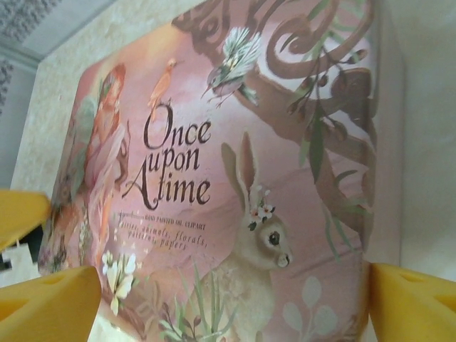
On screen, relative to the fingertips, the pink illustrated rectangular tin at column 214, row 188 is higher.
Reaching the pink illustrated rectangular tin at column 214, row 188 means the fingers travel 0.6 cm to the left, 1.7 cm up and 3.3 cm forward.
